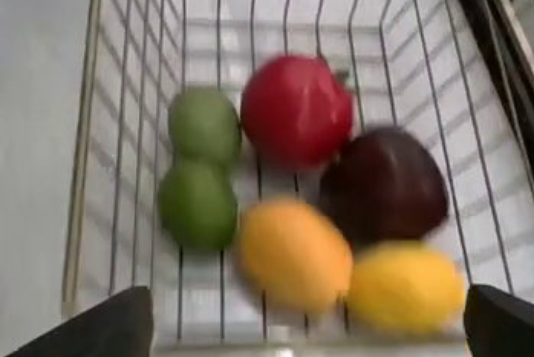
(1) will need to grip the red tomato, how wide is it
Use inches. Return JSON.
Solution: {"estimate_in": 2.7}
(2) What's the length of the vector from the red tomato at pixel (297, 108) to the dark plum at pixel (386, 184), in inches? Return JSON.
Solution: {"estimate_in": 2.6}
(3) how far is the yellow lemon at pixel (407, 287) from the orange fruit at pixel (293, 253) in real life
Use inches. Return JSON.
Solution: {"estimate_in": 2.5}
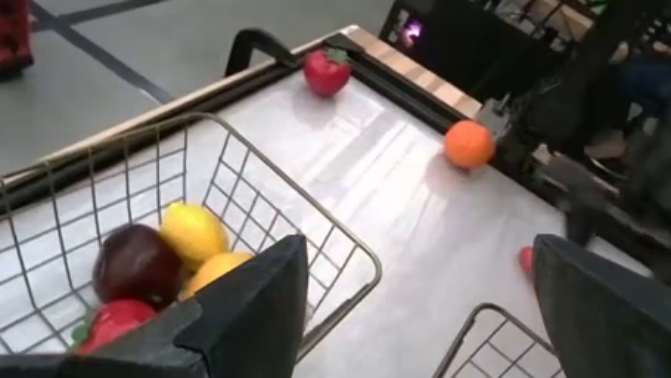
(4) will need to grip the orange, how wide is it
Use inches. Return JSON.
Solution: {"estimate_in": 3.2}
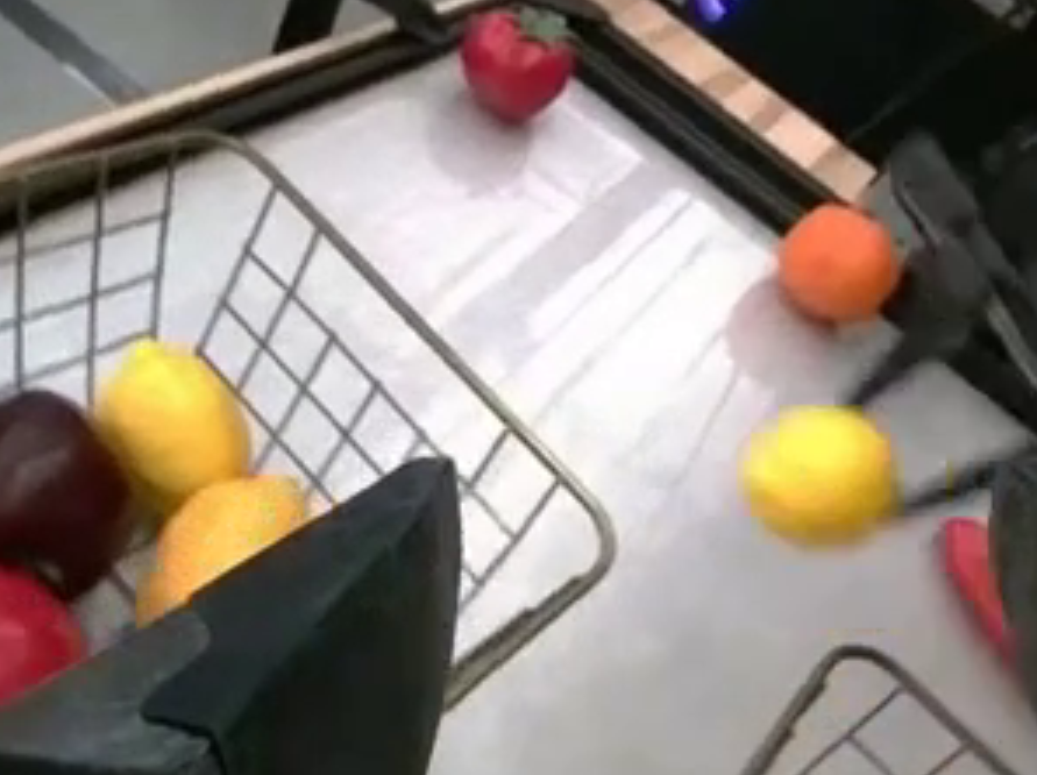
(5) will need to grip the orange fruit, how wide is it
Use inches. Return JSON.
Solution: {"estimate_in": 3.1}
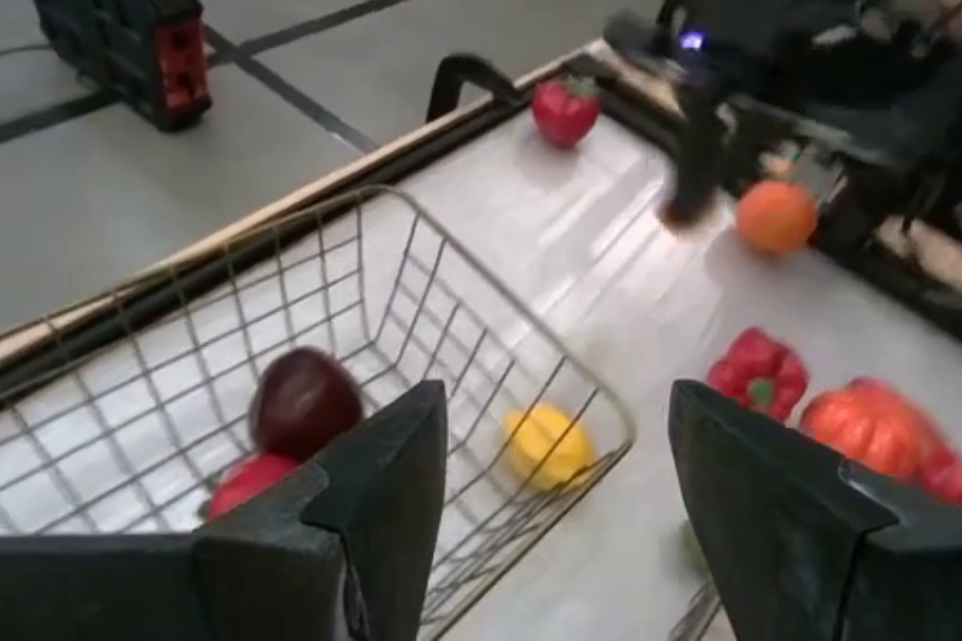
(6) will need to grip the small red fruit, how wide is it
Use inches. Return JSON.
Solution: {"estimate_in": 2.8}
